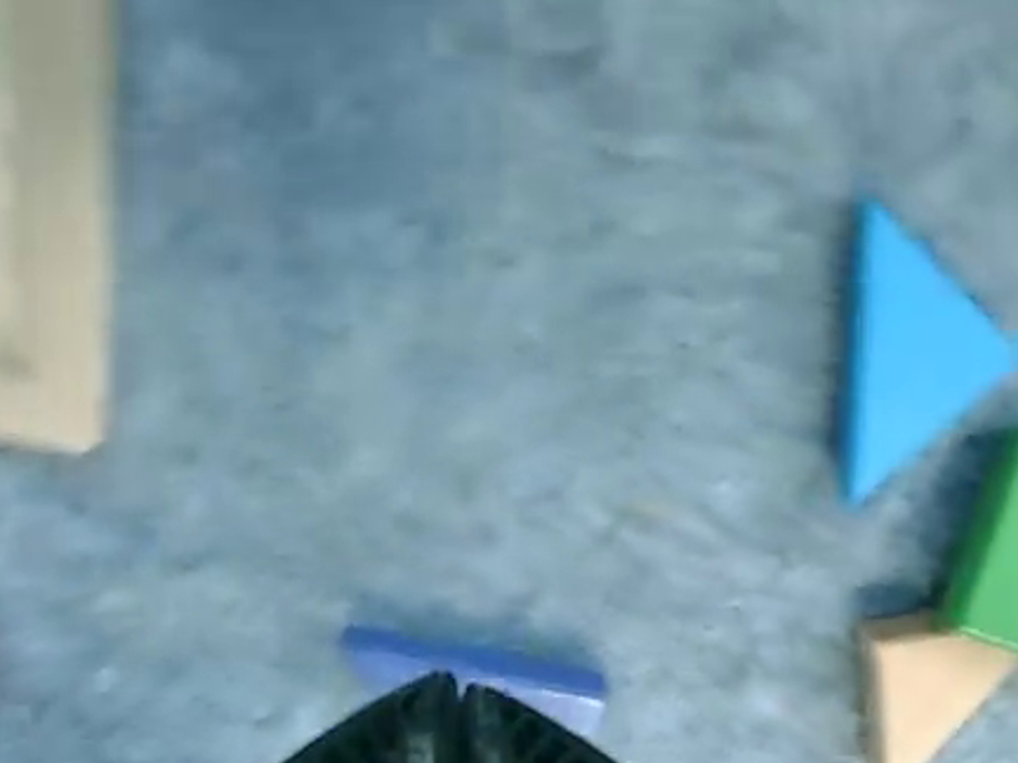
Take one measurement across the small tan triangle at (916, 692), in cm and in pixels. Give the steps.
Real size ≈ 2.4 cm
Opposite edges: (858, 637), (955, 729)
Size in the image = √((955 - 858)² + (729 - 637)²) = 134 px
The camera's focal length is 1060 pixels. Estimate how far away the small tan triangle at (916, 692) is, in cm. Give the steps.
Depth = focal length × real size / size in the image = 1060 × 2.4 / 134 = 19.0 cm
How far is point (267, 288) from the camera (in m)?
0.17
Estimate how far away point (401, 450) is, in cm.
17.7
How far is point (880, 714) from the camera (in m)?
0.19
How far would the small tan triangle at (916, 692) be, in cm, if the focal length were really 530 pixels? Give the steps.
Depth = focal length × real size / size in the image = 530 × 2.4 / 134 = 9.5 cm
